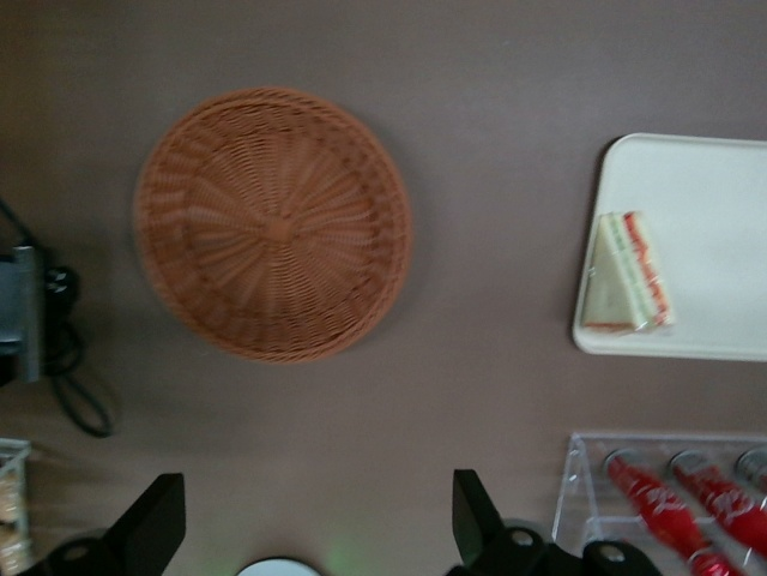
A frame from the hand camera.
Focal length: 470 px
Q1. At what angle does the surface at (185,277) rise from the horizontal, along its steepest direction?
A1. about 53 deg

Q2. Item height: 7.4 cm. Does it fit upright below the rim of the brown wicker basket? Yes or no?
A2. no

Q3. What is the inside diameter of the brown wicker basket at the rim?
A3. about 27.4 cm

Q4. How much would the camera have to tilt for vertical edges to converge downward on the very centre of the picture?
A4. about 15 deg

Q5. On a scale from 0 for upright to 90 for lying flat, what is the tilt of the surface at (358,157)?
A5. about 32 deg

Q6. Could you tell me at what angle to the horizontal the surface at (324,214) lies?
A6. about 1 deg

